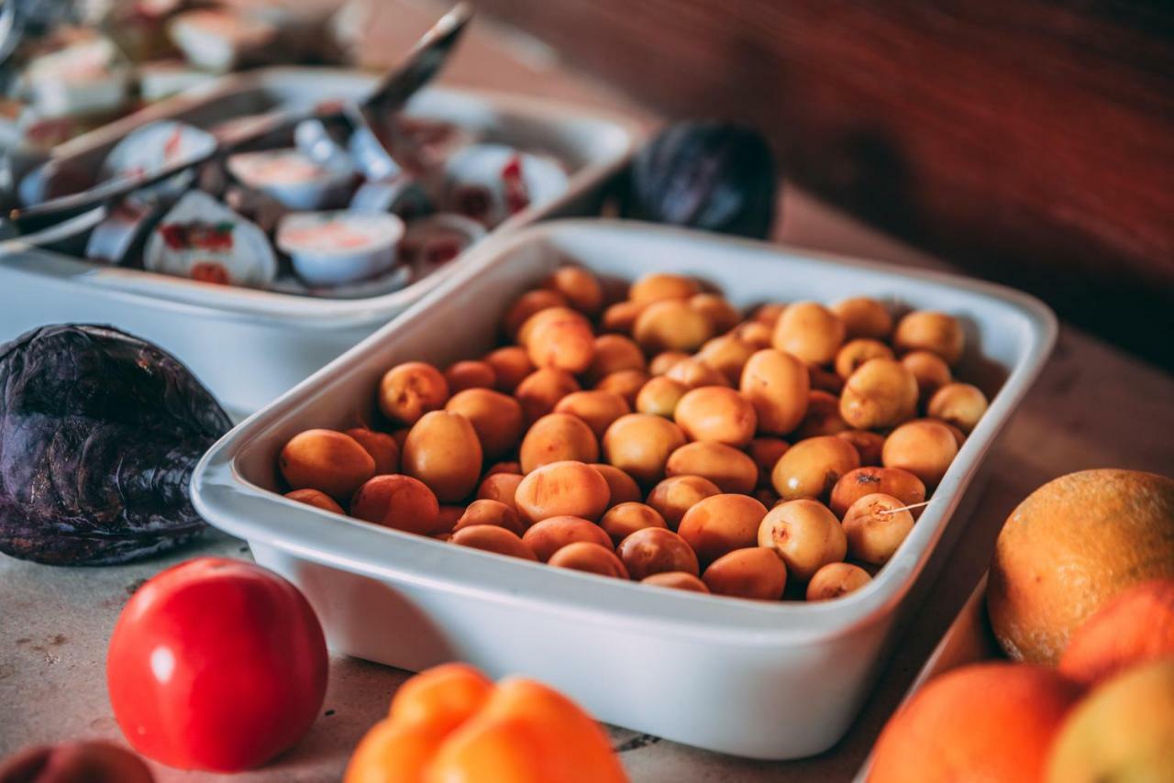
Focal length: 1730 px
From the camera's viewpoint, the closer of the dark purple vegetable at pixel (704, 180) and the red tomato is the red tomato.
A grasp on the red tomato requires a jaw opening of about 3 in.
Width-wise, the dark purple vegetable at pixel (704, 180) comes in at 3 in.
